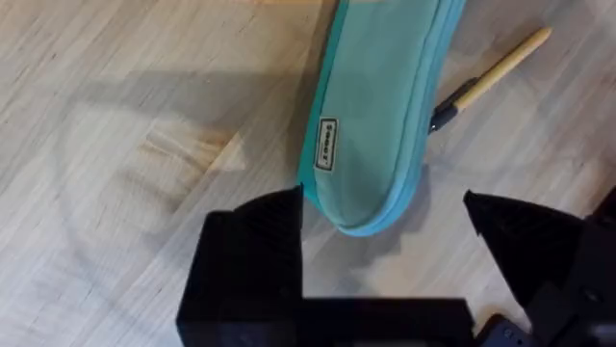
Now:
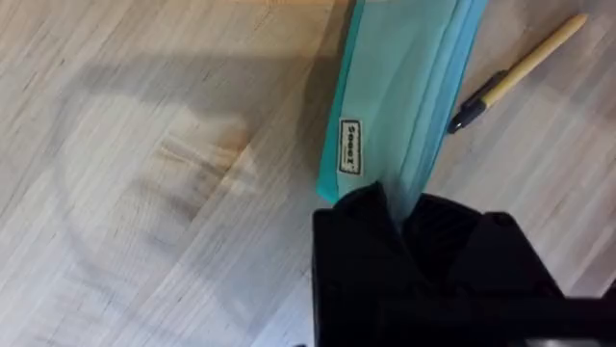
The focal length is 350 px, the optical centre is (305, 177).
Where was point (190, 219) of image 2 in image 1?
[172, 211]
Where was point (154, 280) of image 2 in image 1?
[135, 271]
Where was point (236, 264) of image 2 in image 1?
hidden
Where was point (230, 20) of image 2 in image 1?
[216, 22]
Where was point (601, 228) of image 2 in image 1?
hidden
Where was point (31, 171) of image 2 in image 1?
[18, 159]
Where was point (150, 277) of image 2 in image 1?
[131, 267]
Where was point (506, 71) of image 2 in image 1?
[478, 78]
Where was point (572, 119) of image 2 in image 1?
[540, 125]
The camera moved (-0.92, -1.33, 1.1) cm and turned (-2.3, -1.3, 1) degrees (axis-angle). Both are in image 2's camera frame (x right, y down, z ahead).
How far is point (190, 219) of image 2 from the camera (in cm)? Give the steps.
Match in image 1: (172, 211)
Lens distortion: small
With the camera's turn undone = (172, 211) rotated by (2.3, 1.3, -1) degrees = (182, 199)
Parallax in y = 199 - 219 = -20 px
Pixels from centre = 199 - 177 = 22 px
Depth = (focal length * move down - pixels from centre * move ahead) / parallax = (350 * (-1.33) - 22 * 1.1) / (-20) = (-465.5 - 24.2) / (-20) = -489.7 / (-20) = 24.5 cm
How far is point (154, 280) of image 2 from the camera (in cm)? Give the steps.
Match in image 1: (135, 271)
Lens distortion: small
With the camera's turn undone = (135, 271) rotated by (2.3, 1.3, -1) degrees = (148, 258)
Parallax in y = 258 - 280 = -22 px
Pixels from centre = 258 - 177 = 81 px
Depth = (focal length * move down - pixels from centre * move ahead) / parallax = (350 * (-1.33) - 81 * 1.1) / (-22) = (-465.5 - 89.1) / (-22) = -554.6 / (-22) = 25.2 cm
